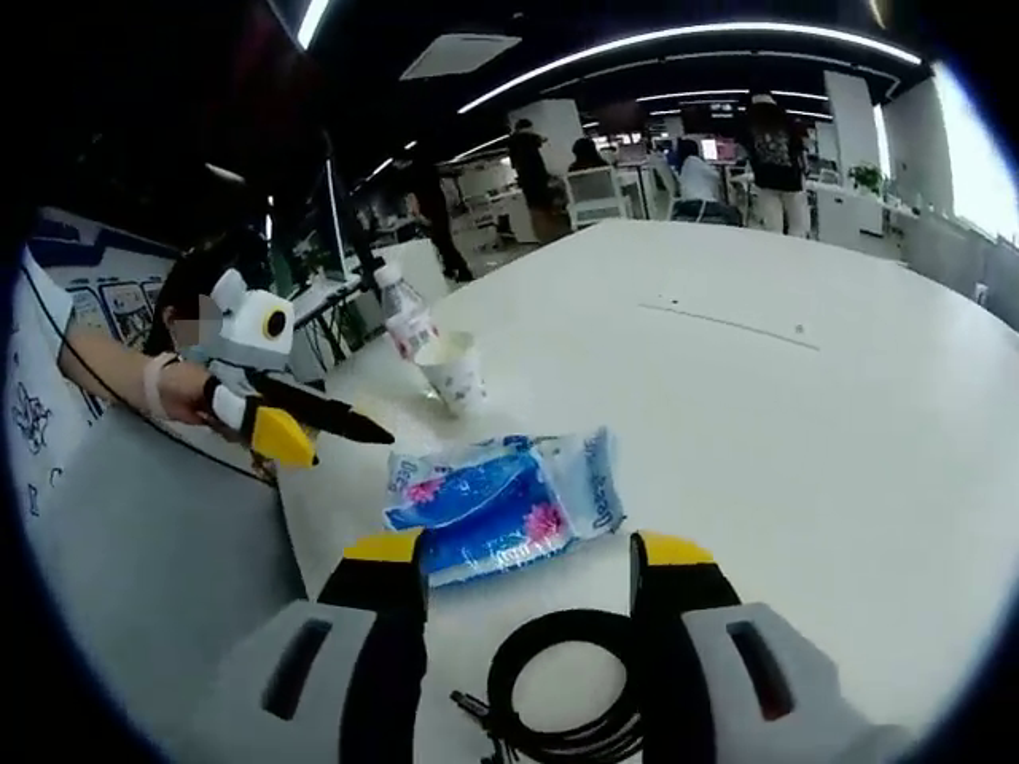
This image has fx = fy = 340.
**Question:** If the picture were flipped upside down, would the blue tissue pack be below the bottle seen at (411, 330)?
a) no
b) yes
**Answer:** a

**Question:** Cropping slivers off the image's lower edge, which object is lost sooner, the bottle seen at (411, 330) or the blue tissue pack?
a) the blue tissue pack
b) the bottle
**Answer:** a

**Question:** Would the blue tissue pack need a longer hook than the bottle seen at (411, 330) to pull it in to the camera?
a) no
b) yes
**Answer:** a

